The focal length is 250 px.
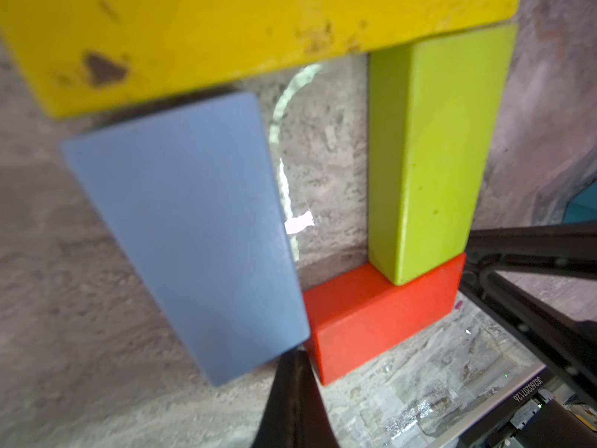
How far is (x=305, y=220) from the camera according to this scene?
7.2cm

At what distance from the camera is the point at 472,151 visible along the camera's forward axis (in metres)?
0.07

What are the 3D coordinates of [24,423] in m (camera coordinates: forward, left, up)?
(0.063, 0.069, -0.047)

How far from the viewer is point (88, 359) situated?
6.3 cm

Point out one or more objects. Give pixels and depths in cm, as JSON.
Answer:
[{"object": "lime green block", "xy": [431, 155], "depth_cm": 6.1}, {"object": "red block", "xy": [377, 322], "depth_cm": 8.2}, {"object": "light blue block", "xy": [187, 233], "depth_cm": 4.4}, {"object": "yellow block", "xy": [211, 47], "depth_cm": 3.5}]

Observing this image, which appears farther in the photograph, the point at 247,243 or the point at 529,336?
the point at 529,336

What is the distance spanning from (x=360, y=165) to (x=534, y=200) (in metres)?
0.11

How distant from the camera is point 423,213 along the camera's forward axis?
0.07m

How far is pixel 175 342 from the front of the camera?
72 millimetres

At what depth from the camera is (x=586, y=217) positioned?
13.7 cm

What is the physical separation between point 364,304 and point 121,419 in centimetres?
8.0

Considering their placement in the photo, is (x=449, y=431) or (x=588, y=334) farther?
(x=449, y=431)

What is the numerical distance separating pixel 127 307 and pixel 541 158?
6.43 inches

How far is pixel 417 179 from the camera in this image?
0.06 m

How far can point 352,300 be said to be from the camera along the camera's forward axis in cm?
7.8

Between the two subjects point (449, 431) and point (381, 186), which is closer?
point (381, 186)

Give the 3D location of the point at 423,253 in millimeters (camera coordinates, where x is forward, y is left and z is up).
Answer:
(77, -38, -8)

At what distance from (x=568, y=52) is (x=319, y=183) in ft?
0.34
